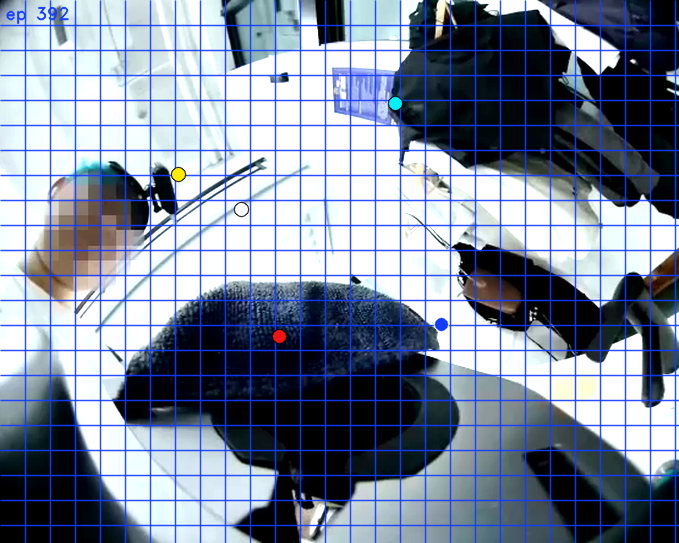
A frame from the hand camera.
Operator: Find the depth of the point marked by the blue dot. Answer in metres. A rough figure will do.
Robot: 0.95 meters.
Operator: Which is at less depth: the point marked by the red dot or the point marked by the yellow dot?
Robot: The point marked by the red dot.
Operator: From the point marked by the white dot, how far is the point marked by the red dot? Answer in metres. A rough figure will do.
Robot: 1.69 meters.
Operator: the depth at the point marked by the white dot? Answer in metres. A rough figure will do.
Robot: 1.44 meters.
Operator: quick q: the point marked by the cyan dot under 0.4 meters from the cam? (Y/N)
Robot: N.
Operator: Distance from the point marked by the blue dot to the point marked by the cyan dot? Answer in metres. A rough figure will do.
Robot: 1.07 meters.
